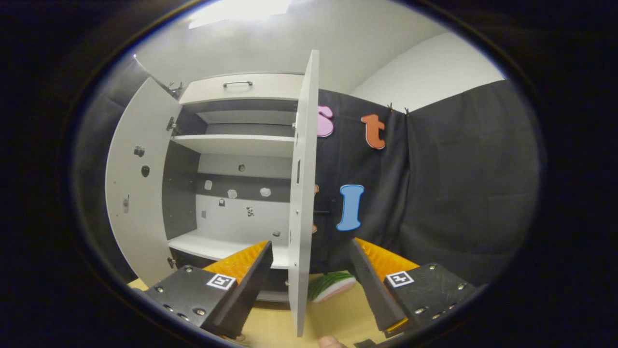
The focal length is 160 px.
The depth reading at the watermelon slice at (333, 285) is 739mm.
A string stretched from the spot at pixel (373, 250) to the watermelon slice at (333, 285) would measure 934mm.
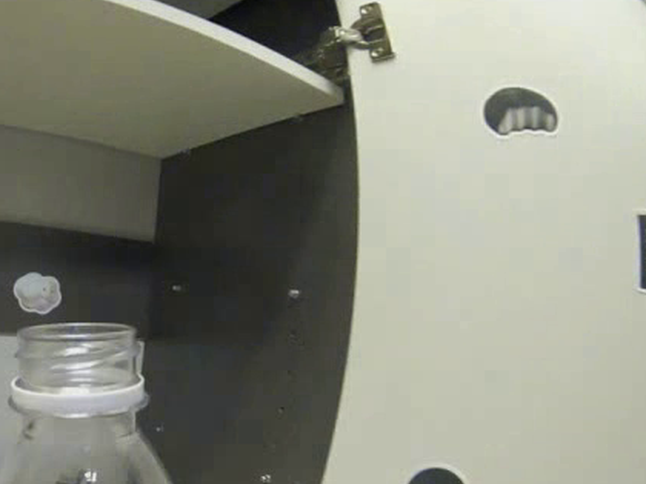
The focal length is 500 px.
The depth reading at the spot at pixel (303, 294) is 357mm.
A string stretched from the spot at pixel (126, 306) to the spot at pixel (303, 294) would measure 214mm.
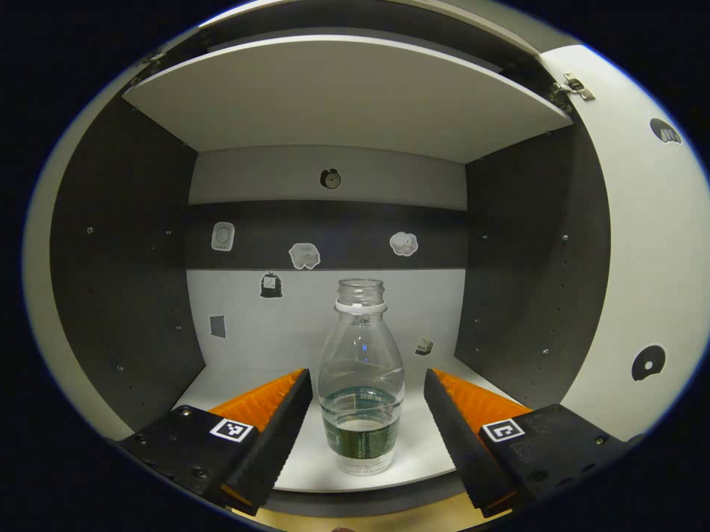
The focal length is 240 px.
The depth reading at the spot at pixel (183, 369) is 254mm.
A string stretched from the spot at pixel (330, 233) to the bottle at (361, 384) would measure 261mm.
